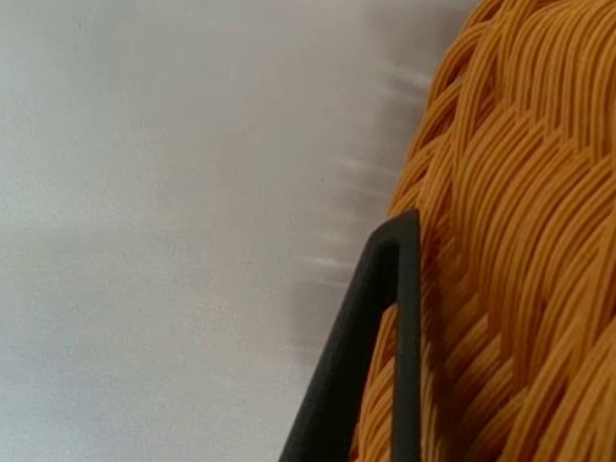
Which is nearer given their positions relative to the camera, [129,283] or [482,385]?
[482,385]

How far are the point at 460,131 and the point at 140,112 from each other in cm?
5.6

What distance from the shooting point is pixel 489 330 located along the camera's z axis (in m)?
0.09

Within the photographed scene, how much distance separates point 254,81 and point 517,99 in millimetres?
54

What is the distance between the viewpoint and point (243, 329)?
6.79 inches

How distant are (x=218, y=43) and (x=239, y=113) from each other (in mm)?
13

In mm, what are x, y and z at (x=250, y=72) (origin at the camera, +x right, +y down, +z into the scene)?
(-9, -28, 145)

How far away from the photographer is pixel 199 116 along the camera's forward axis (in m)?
0.15

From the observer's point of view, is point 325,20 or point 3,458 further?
point 3,458

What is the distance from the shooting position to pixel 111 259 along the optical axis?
0.15 m

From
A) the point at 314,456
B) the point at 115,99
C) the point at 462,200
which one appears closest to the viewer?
the point at 314,456

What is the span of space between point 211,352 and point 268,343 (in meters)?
0.01

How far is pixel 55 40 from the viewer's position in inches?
5.27

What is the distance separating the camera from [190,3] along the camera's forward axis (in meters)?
0.14

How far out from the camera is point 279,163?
0.16 meters

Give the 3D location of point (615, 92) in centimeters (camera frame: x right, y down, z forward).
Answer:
(3.3, -1.5, 8.2)

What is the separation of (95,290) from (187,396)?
0.112 feet

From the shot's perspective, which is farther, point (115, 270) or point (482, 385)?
point (115, 270)

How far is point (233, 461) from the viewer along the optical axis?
19.0cm

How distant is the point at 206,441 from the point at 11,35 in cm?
9.7

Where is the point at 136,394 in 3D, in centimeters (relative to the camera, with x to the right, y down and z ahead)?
(-3.5, 3.5, 17.2)

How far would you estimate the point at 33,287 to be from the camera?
6.02 inches

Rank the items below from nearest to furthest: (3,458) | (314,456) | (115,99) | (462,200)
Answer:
(314,456), (462,200), (115,99), (3,458)
